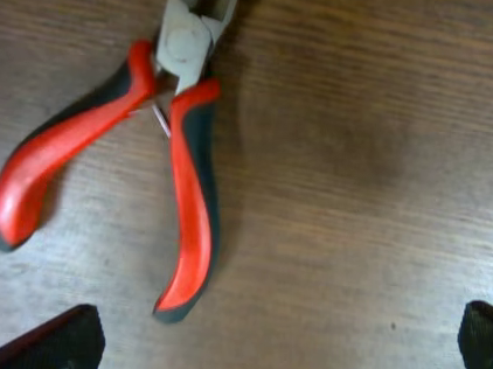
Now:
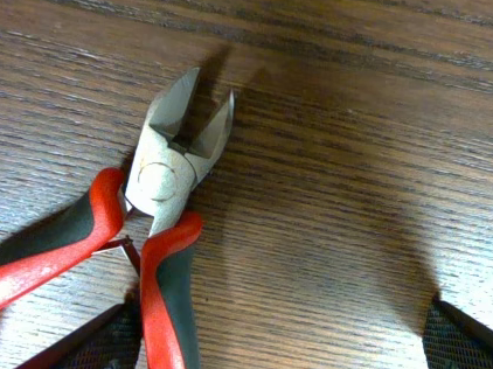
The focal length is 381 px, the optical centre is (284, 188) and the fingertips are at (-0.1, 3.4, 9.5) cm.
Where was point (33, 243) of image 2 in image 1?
[85, 103]
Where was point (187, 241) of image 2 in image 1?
[207, 98]
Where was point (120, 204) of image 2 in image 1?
[152, 67]
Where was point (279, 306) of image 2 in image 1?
[286, 172]
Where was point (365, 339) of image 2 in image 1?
[362, 202]
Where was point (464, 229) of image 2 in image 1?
[449, 94]
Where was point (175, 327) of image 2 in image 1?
[198, 174]
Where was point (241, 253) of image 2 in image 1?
[253, 122]
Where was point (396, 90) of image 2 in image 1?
out of view
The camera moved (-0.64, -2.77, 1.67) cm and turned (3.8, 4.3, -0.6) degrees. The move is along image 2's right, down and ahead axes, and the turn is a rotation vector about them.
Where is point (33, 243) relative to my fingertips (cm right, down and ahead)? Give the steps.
In image 1: (85, 103)
Lens distortion: small
With the camera's turn undone = (85, 103) rotated by (-3.8, -4.3, 0.6) degrees = (51, 124)
Disparity in y = 124 - 243 = -119 px
Pixels from centre = 124 - 188 = -64 px
Depth = (focal length * move down - pixels from centre * move ahead) / disparity = (381 * (-2.77) - (-64) * 1.67) / (-119) = (-1055.37 - (-106.88)) / (-119) = -948.49 / (-119) = 8.0 cm
Right of the camera = (x - centre x) * depth / focal length = (33 - 284) * 8.0 / 381 = -5.3 cm
Down from the camera = (y - centre y) * depth / focal length = (243 - 188) * 8.0 / 381 = 1.2 cm
Offset = (right, down, depth) - fingertips = (-5.3, 1.2, 8.0) - (-0.1, 3.4, 9.5) = (-5.2, -2.2, -1.5) cm
Between the fingers? no
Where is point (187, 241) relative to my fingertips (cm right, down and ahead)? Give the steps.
In image 1: (207, 98)
Lens distortion: small
With the camera's turn undone = (207, 98) rotated by (-3.8, -4.3, 0.6) degrees = (179, 122)
Disparity in y = 122 - 241 = -119 px
Pixels from centre = 122 - 188 = -66 px
Depth = (focal length * move down - pixels from centre * move ahead) / disparity = (381 * (-2.77) - (-66) * 1.67) / (-119) = (-1055.37 - (-110.22)) / (-119) = -945.15 / (-119) = 7.9 cm
Right of the camera = (x - centre x) * depth / focal length = (187 - 284) * 7.9 / 381 = -2.0 cm
Down from the camera = (y - centre y) * depth / focal length = (241 - 188) * 7.9 / 381 = 1.1 cm
Offset = (right, down, depth) - fingertips = (-2.0, 1.1, 7.9) - (-0.1, 3.4, 9.5) = (-1.9, -2.3, -1.6) cm
Between the fingers? no
